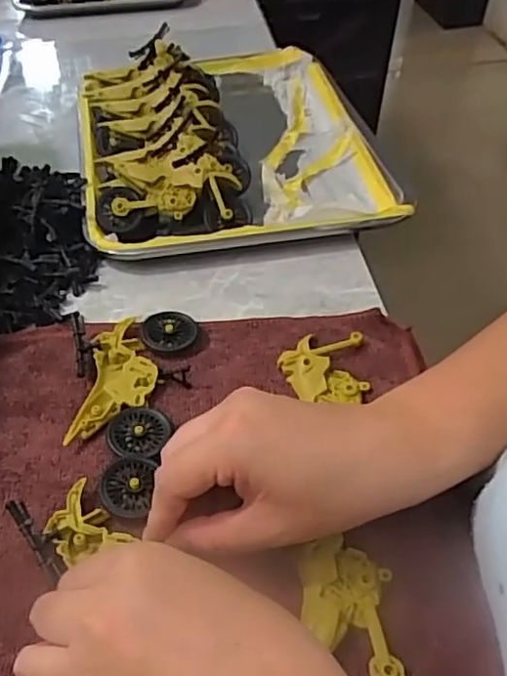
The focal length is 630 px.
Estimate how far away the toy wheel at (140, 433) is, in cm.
36.1
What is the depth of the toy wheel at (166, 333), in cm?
41.1
